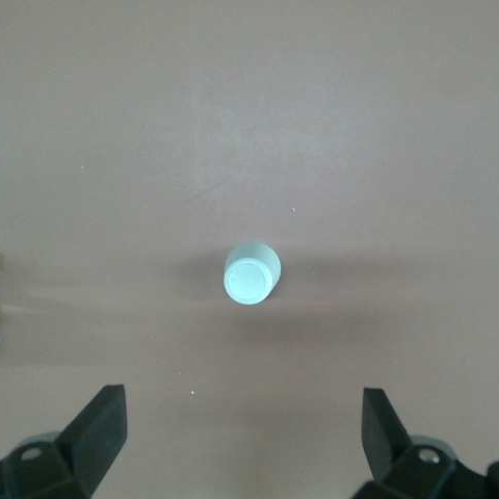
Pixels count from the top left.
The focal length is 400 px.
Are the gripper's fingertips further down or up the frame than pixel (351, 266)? down
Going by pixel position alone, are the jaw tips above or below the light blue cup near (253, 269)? below
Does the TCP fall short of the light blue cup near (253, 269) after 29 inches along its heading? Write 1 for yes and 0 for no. 0
